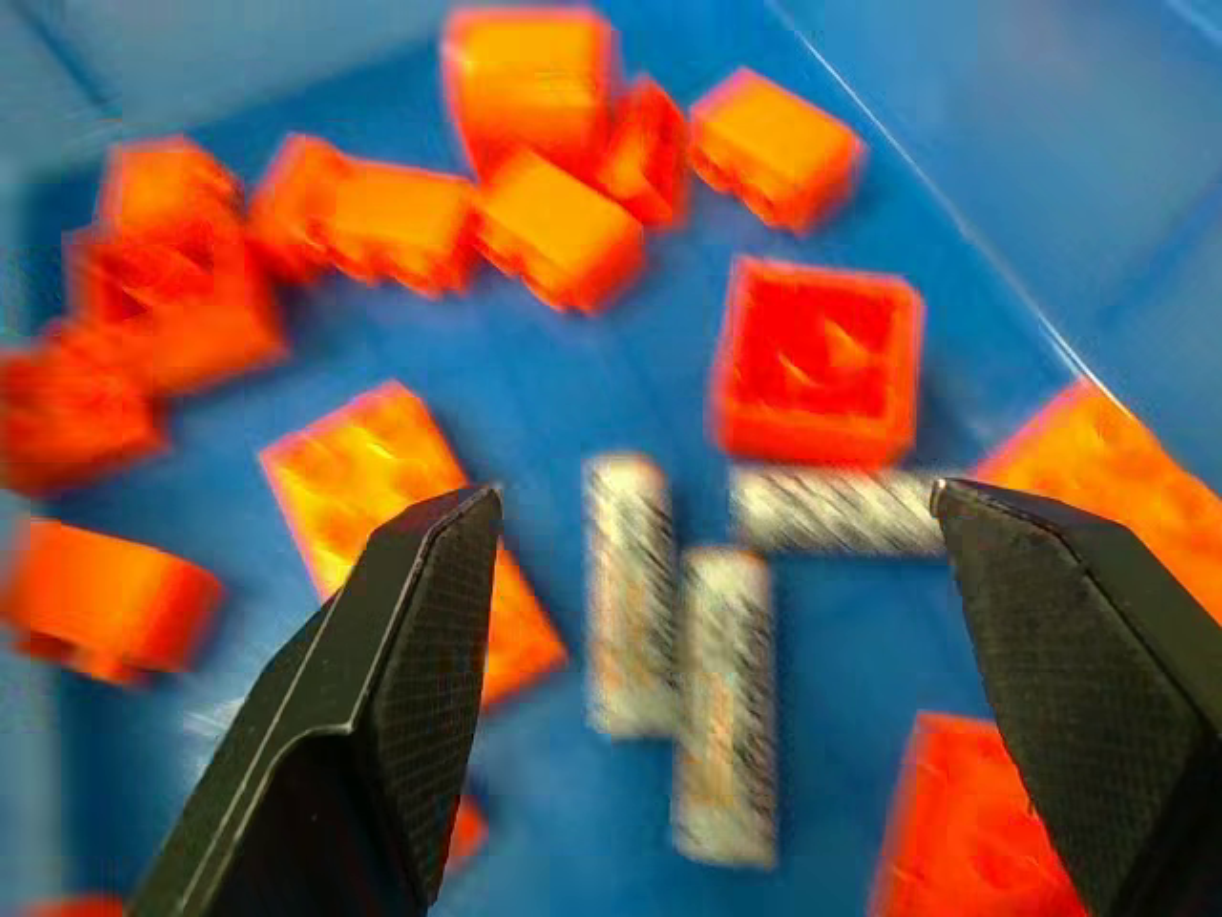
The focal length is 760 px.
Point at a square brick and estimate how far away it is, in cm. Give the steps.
Position in the image: (816, 362)
Opposite edges: (806, 463), (830, 270)
Size in pixels = √((830 - 806)² + (463 - 270)²) = 194 px
Real size ≈ 3.9 cm
Depth = focal length · real size / size in pixels = 760 · 3.9 / 194 = 15.3 cm
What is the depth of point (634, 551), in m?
0.135
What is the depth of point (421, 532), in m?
0.079
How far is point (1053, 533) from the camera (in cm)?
7.5
